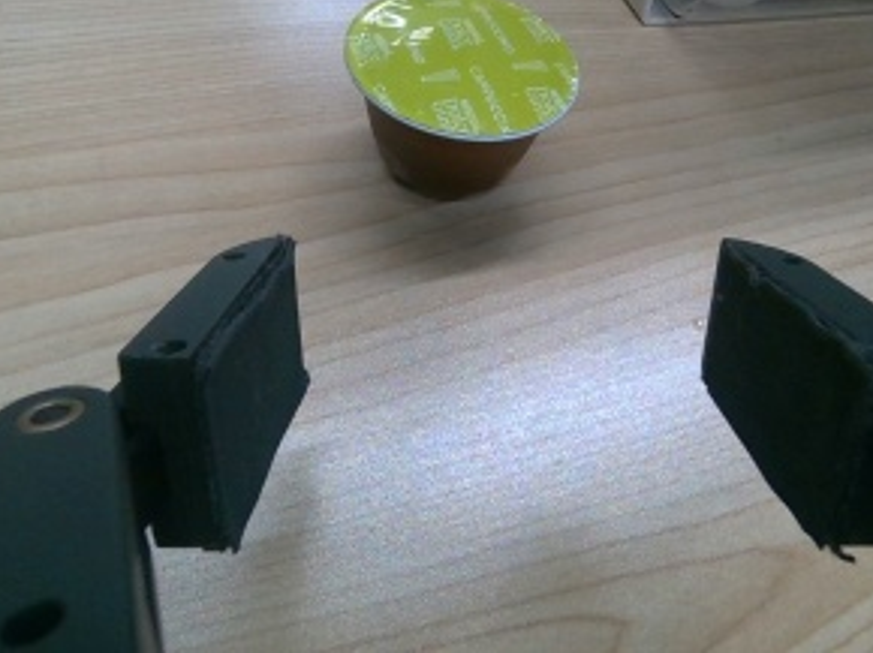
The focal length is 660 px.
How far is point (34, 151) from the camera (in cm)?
15.8
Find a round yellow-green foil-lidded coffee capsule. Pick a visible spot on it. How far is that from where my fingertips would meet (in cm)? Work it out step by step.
Where the fingertips would meet: pixel (492, 264), depth ≈ 10.8 cm
Round yellow-green foil-lidded coffee capsule: pixel (462, 61), depth ≈ 14.4 cm
Forward = object depth − fingertip depth = 14.4 − 10.8 = 3.6 cm
Right of the fingertips ≈ -0.5 cm
Down from the fingertips ≈ -4.6 cm
Straight-line distance = √(forward² + right² + down²) = √(3.6² + (-0.5)² + (-4.6)²) = 5.9 cm
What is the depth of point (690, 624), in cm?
12.2
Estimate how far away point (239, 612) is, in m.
0.111
